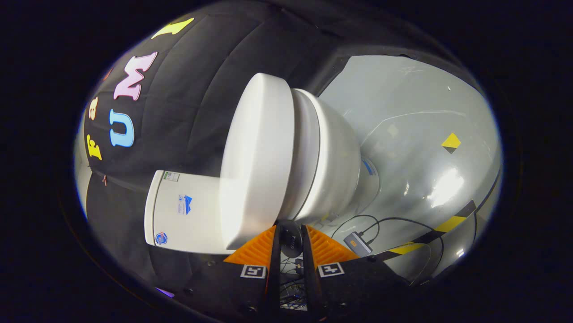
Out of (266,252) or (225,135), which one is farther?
(225,135)

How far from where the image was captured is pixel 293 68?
24.23 inches

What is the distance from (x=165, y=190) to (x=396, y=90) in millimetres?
949

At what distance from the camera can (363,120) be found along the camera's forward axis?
0.499 m

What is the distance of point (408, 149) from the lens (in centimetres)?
33.7

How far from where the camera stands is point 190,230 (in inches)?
13.41

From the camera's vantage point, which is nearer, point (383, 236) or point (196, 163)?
point (383, 236)

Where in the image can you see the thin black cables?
(389, 220)

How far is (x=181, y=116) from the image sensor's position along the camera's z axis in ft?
1.952

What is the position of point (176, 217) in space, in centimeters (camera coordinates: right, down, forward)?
(-36.7, 18.6, 34.0)

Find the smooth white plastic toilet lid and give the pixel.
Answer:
(257, 156)

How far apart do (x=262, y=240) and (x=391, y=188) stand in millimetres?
420

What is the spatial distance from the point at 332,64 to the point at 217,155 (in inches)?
39.14

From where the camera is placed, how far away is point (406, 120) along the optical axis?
34.2cm

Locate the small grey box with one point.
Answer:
(356, 242)

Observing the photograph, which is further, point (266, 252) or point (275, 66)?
point (275, 66)

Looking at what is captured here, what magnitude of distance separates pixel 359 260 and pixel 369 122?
0.546m

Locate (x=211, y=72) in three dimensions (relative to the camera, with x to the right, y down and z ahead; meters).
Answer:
(-0.378, -0.525, 0.485)

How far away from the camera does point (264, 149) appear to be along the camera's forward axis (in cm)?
11.9

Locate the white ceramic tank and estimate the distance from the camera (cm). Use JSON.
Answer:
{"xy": [183, 216], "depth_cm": 36.0}

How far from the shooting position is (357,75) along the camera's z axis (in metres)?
0.525
